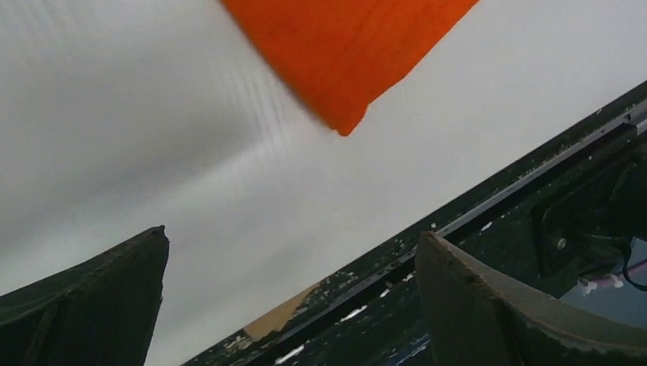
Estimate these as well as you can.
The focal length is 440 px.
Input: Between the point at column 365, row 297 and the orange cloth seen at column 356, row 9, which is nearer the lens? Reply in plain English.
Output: Checking the orange cloth seen at column 356, row 9 against the point at column 365, row 297, the one with less depth is the orange cloth seen at column 356, row 9.
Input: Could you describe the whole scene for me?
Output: A smooth white surface fills most of the view, with part of an orange cloth lying on it at the top. The surface ends in a dark, scuffed edge with chipped patches, and some dark equipment and a cable are visible beyond it at the right. Two dark gripper fingers reach in from the bottom corners.
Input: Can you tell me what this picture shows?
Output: It shows a piece of orange cloth on a white surface with a worn dark edge, seen between two dark gripper fingers.
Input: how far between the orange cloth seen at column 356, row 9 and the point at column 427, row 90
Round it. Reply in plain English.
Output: In the real scene, the orange cloth seen at column 356, row 9 and the point at column 427, row 90 are separated by 7 centimeters, point to point.
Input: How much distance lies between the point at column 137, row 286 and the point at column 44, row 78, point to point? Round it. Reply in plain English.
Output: The 3D distance between the point at column 137, row 286 and the point at column 44, row 78 comes to 8 centimeters.
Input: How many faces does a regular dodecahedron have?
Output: Twelve faces
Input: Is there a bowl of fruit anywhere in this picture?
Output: No, there is no bowl of fruit in view.
